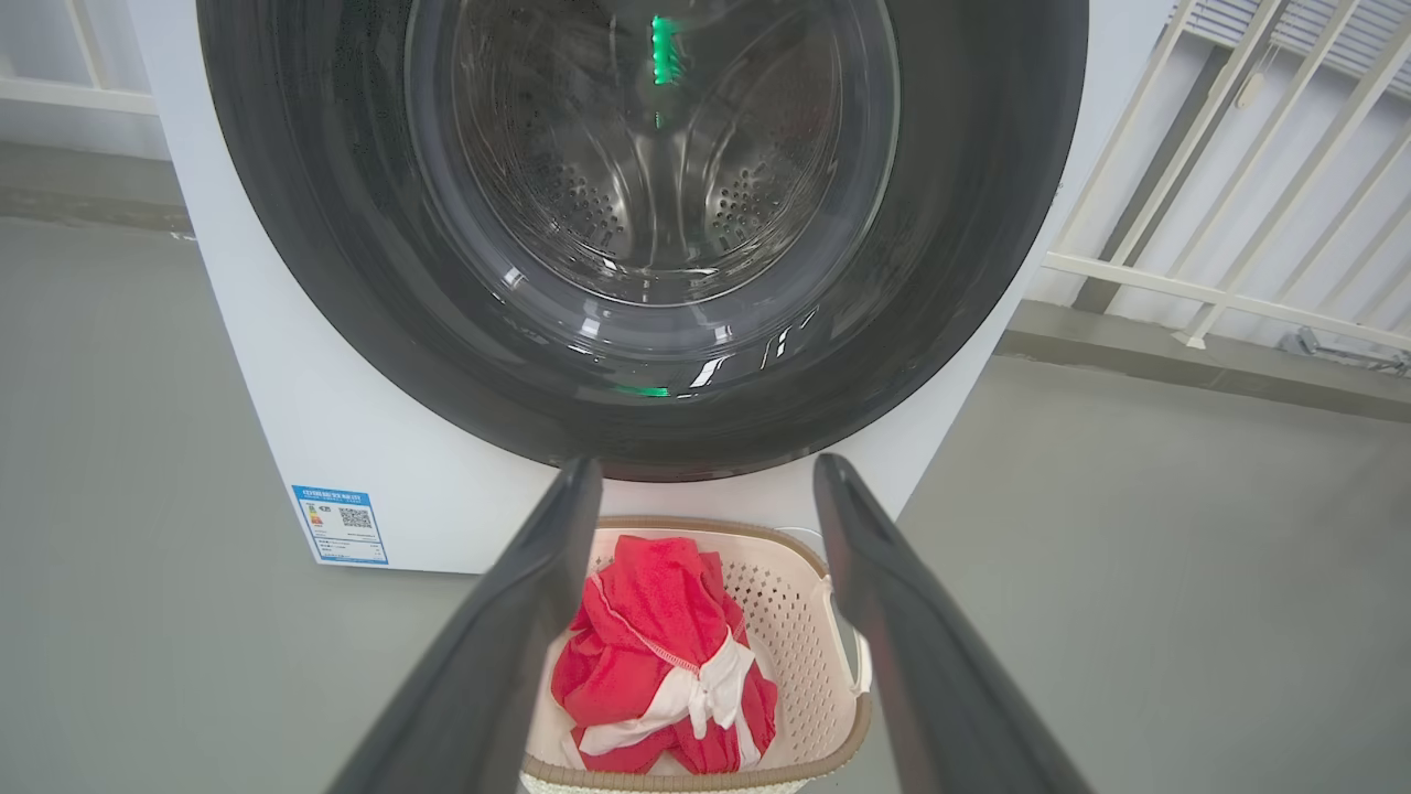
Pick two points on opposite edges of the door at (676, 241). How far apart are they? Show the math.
Actual size ~ 48.0 cm
Endpoints: (271, 241), (1033, 241)
Apparent size = 1033 - 271 = 762 px
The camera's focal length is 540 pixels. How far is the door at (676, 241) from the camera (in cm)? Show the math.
Distance from the camera = focal length * actual size / apparent size = 540 * 48.0 / 762 = 34.0 cm
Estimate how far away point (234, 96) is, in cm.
26.6
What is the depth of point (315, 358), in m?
0.402
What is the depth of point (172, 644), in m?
0.464
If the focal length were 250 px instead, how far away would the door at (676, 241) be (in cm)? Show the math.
Distance from the camera = focal length * actual size / apparent size = 250 * 48.0 / 762 = 15.7 cm
